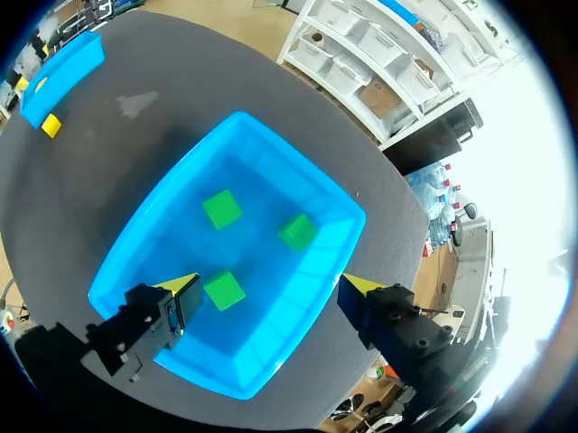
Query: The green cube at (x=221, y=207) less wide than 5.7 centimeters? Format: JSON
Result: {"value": true}
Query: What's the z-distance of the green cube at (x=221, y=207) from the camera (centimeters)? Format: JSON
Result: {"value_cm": 17.4}
